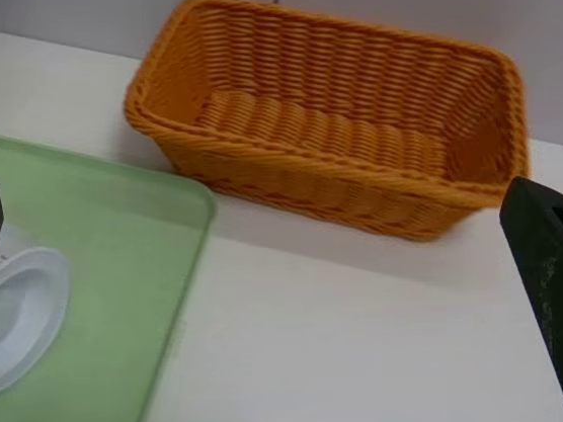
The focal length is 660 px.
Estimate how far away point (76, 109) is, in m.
0.606
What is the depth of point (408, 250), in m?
0.510
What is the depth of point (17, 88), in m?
0.623
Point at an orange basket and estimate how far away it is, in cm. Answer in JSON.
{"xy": [309, 183], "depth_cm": 48.9}
